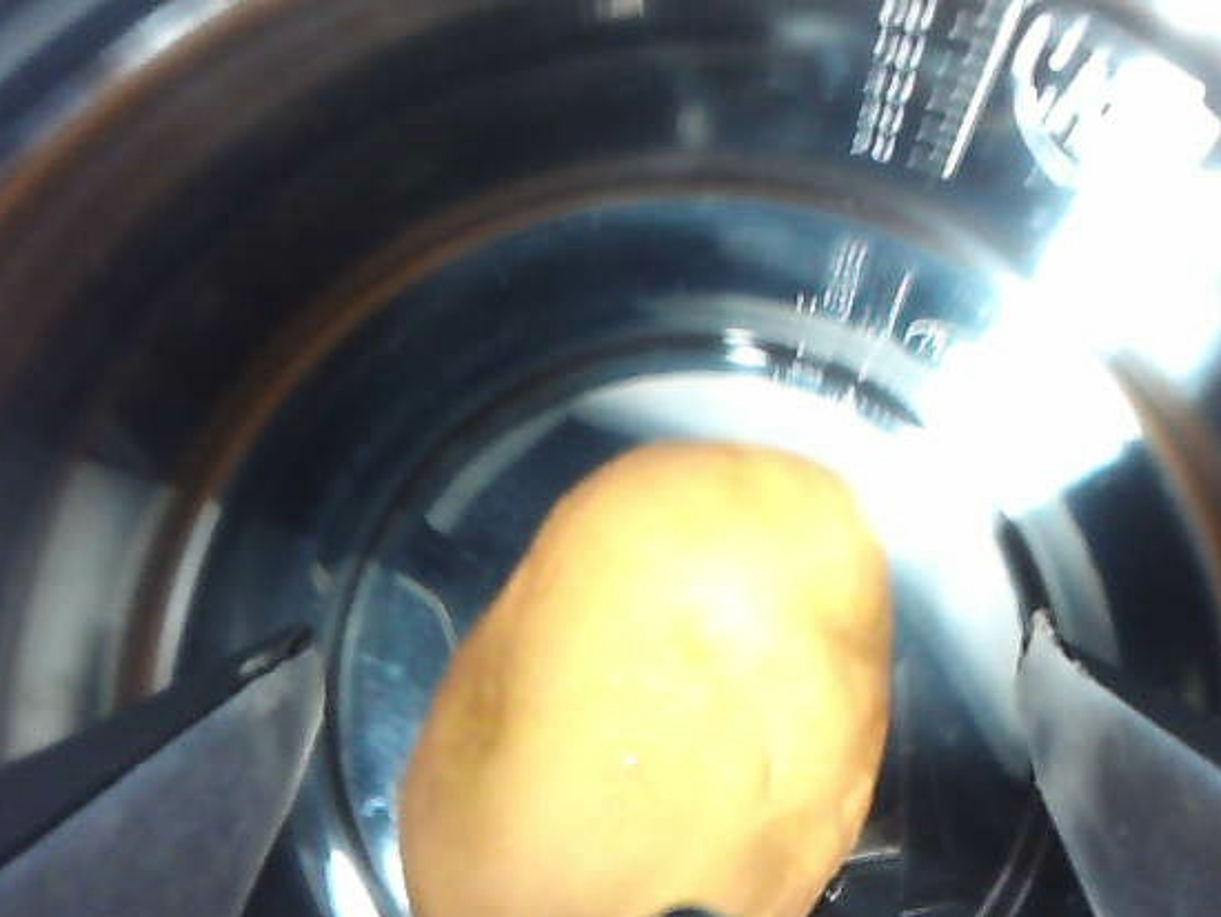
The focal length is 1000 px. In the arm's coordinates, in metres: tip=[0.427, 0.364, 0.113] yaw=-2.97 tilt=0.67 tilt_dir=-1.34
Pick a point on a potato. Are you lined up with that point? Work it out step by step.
Potato: at (656, 707)
Spot straight below the gripper: (671, 652)
Offset right in the picture ~ -0.001 m
Offset up in the picture ~ -0.008 m
Picture right, in the arm's axes = (cos(yaw), sin(yaw)) = (cos(-2.97), sin(-2.97)) = (-0.985, -0.171)
Picture up, in the arm's axes = (-sin(yaw), cos(yaw)) = (0.171, -0.985)
Move = offset right * picture right + offset up * picture up = -0.001 * (-0.985, -0.171) + (-0.008) * (0.171, -0.985) = (0.000, 0.008) m
New position = tip + move = (0.427, 0.364) + (0.000, 0.008) = (0.427, 0.372) m
Distance to move = sqrt(0.000**2 + 0.008**2) = 0.008 m
Lined up (within 0.02 m)? 0.008 < 0.02, so yes
